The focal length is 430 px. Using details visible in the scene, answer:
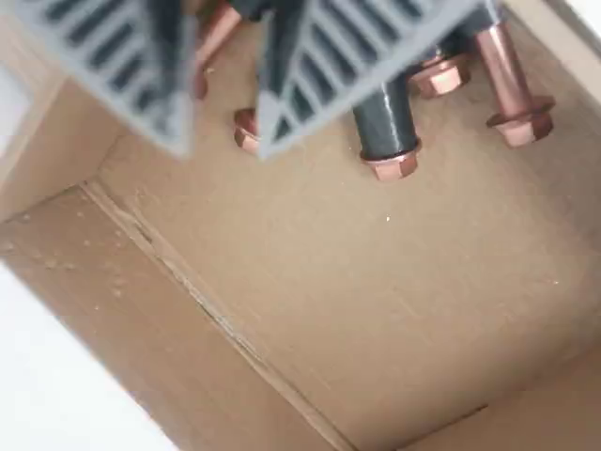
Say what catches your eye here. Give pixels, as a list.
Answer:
- sleeve [386,116]
- box [394,281]

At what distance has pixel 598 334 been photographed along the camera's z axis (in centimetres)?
16.8
